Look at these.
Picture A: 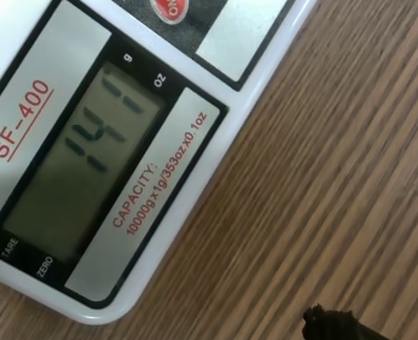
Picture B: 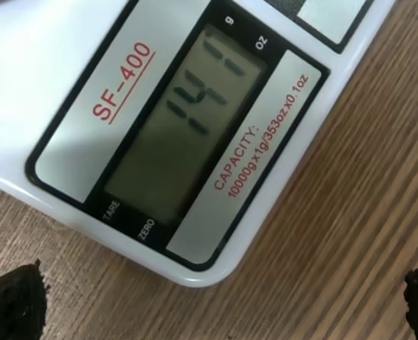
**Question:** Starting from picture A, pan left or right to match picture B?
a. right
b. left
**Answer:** b

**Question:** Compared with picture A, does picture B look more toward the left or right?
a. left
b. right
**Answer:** a

